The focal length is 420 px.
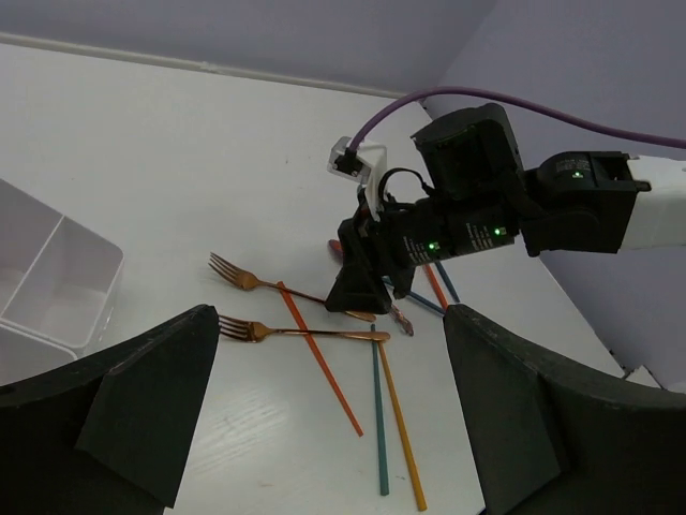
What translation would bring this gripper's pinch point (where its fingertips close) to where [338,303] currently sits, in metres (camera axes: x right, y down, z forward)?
(-0.003, 0.025, 0.295)

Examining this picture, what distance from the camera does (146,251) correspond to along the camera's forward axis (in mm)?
426

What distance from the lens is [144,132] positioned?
518 millimetres

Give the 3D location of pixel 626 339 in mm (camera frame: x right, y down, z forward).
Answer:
(523, 142, 775)

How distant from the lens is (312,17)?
70.3cm

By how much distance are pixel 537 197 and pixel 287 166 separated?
381 millimetres

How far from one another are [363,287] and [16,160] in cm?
37.0

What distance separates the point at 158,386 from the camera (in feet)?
0.34

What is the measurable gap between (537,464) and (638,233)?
12.02 inches

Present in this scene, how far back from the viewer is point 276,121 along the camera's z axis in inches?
26.08

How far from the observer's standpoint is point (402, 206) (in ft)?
1.30

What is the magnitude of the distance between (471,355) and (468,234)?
258mm

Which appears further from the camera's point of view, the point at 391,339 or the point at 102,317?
the point at 391,339

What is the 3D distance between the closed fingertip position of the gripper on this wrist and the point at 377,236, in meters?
0.23

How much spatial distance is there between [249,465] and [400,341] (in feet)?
0.77

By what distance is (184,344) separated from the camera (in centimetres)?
12.0

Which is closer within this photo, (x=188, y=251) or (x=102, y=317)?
(x=102, y=317)

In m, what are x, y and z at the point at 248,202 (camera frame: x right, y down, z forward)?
(-0.125, -0.078, 0.535)

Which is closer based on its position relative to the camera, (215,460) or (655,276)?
(215,460)

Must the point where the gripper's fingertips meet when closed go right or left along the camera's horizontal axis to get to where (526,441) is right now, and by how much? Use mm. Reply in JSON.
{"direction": "right", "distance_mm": 41}

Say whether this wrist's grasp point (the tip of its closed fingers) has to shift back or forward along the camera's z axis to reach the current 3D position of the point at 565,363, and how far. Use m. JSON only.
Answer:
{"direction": "back", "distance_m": 0.061}

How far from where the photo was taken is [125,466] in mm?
89

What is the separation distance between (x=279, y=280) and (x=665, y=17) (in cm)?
74.2

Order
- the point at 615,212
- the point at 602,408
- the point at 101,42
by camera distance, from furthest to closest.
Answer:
the point at 101,42 → the point at 615,212 → the point at 602,408

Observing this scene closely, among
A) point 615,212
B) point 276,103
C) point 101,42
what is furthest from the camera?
point 276,103

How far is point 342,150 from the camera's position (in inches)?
14.42

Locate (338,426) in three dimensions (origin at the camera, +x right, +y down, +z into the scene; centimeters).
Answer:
(-0.8, 16.3, 41.9)
